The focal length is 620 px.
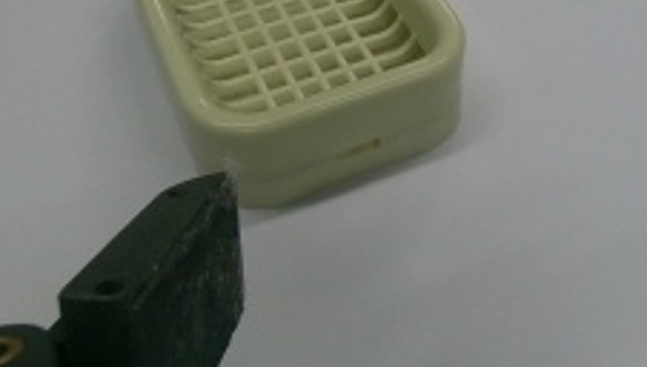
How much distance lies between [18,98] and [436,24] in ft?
0.46

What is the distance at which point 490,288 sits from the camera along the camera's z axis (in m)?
0.17

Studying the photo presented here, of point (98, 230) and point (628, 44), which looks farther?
point (628, 44)

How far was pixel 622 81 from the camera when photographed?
0.21 meters

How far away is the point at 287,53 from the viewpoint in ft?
0.67

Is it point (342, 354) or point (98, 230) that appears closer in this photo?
point (342, 354)

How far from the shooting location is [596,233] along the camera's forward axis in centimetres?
17.2

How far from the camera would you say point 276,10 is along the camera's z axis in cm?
21.3

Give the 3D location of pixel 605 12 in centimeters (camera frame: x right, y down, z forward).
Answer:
(10.8, -6.5, 22.6)

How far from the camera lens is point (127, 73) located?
22.2 cm

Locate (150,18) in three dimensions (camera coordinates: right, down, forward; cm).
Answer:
(-5.1, -4.9, 19.0)

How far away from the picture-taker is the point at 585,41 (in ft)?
0.71

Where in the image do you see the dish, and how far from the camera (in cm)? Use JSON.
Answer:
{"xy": [293, 27], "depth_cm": 20.5}

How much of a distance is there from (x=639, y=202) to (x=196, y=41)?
5.75 inches

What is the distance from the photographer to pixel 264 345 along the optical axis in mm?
161

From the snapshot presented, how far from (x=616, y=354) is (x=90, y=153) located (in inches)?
6.44

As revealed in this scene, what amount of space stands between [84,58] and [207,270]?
0.16m

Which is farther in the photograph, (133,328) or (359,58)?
(359,58)
